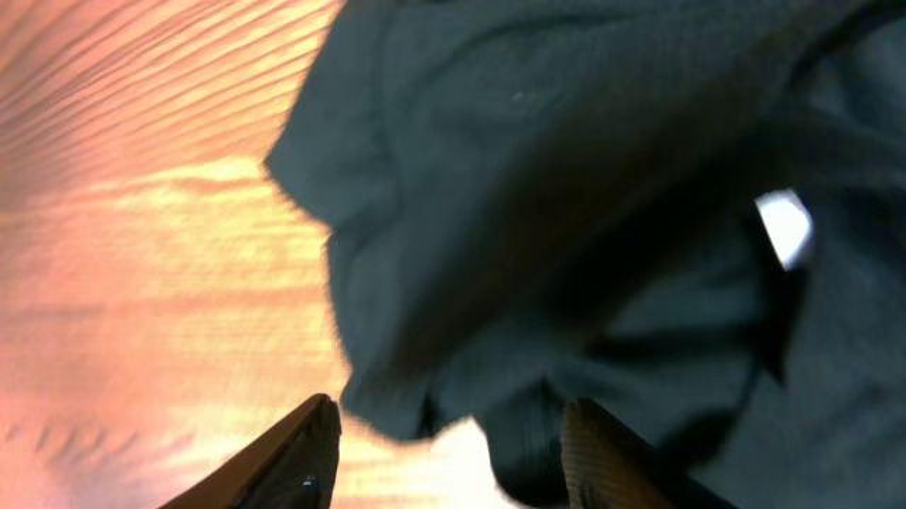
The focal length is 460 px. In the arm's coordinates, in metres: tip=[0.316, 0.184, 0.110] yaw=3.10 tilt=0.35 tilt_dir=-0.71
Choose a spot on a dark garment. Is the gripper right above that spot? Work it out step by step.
Dark garment: at (532, 149)
Where the gripper would land: (522, 276)
Gap right in the image ≈ 0.003 m
Gap up in the image ≈ 0.055 m
Image right, in the arm's axes = (cos(yaw), sin(yaw)) = (cos(3.10), sin(3.10)) = (-0.999, 0.042)
Image up, in the arm's axes = (-sin(yaw), cos(yaw)) = (-0.042, -0.999)
Move = gap right · image right + gap up · image up = 0.003 · (-0.999, 0.042) + 0.055 · (-0.042, -0.999) = (-0.005, -0.055) m
Goal = tip + move = (0.316, 0.184) + (-0.005, -0.055) = (0.311, 0.129) m
Length of the move = √((-0.005)² + (-0.055)²) = 0.055 m
Lined up (within 0.02 m)? 0.055 ≥ 0.02, so no
